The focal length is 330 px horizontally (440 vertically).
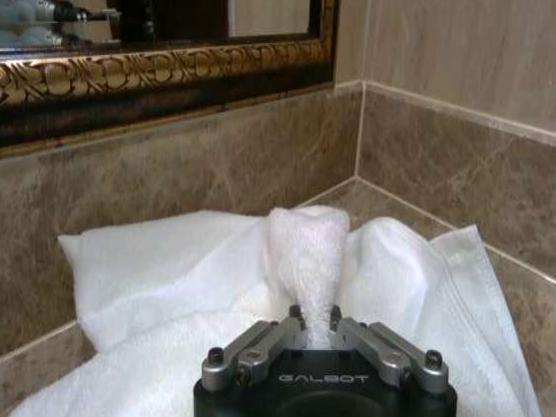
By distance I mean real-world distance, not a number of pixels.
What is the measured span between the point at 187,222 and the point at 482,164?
1.155 ft

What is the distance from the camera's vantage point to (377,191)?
51.1 cm

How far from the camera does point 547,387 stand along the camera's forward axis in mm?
265

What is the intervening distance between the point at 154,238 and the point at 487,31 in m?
0.405

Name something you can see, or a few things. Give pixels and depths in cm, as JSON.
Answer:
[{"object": "white towel", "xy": [183, 263], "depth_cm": 26.5}, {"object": "low stone backsplash", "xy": [224, 163], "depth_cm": 36.0}]

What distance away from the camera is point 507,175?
37.2 centimetres

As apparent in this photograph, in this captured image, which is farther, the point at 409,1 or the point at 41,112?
the point at 409,1

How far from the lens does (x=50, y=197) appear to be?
26.1 cm

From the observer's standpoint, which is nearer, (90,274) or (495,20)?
(90,274)

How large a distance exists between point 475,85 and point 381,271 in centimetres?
28.0

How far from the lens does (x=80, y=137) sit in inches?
10.45

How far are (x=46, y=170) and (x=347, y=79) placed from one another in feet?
1.261

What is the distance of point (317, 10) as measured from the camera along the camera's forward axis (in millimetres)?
391

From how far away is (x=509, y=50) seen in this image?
360 mm

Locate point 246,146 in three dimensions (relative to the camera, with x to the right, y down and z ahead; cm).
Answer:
(-3.6, -5.3, 37.5)

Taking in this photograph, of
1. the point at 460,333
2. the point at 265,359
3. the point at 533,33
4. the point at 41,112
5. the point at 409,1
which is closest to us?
the point at 265,359

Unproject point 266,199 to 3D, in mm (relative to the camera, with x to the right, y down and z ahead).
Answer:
(-15, -9, 416)

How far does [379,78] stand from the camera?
0.488m
